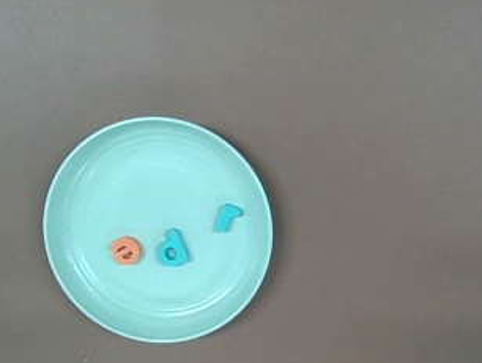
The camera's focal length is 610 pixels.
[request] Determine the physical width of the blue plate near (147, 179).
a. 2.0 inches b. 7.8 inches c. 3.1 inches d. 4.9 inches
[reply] b
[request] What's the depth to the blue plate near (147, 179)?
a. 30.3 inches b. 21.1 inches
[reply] b
